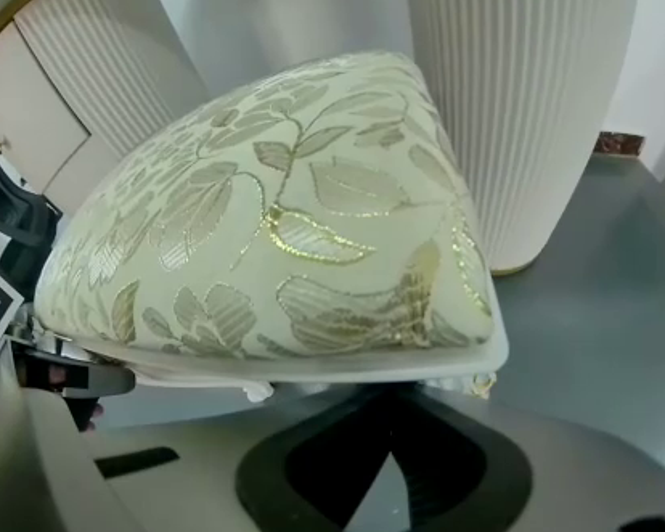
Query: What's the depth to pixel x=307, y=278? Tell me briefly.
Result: Around 7.0 centimetres.
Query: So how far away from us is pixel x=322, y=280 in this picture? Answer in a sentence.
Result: It's roughly 6.9 centimetres from the lens.
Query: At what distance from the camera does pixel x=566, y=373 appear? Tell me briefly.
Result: Somewhere near 26.9 centimetres.
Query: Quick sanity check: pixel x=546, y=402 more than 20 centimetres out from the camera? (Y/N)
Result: Y
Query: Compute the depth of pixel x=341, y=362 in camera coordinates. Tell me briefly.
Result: About 7.4 centimetres from the camera.
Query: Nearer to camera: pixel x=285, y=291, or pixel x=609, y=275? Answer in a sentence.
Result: Pixel x=285, y=291 is in front.
